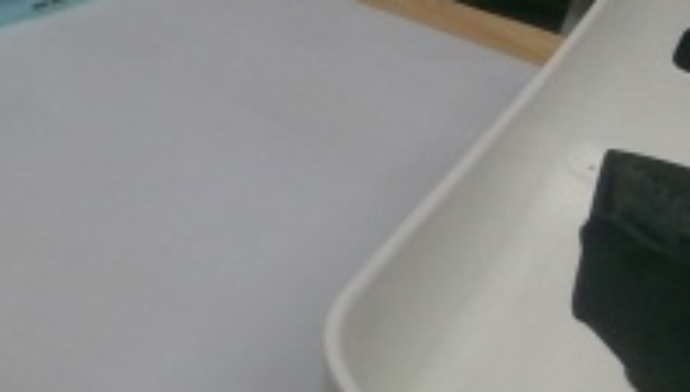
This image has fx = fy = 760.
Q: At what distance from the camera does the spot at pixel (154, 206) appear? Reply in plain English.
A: The depth of the spot at pixel (154, 206) is 29.9 centimetres.
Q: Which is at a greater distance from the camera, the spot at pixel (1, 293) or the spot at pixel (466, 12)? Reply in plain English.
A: Out of the spot at pixel (1, 293) and the spot at pixel (466, 12), the one further from the camera is the spot at pixel (466, 12).
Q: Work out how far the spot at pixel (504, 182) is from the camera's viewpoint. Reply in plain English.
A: The spot at pixel (504, 182) is at a depth of 25.1 centimetres.
